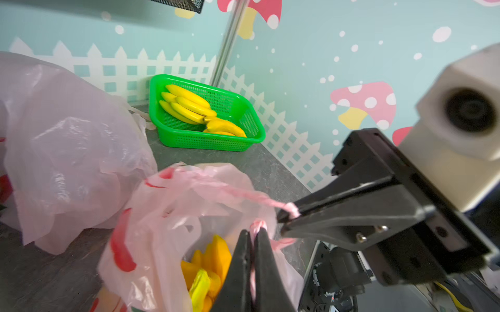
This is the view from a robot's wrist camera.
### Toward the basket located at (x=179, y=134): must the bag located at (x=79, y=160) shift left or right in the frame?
right

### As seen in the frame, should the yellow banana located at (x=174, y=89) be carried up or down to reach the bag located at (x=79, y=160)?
down

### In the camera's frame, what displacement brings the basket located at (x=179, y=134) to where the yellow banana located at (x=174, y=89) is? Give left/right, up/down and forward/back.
6.8 cm to the left, then 15.5 cm up, then 12.1 cm forward

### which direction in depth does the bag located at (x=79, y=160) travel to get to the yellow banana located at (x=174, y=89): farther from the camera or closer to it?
farther

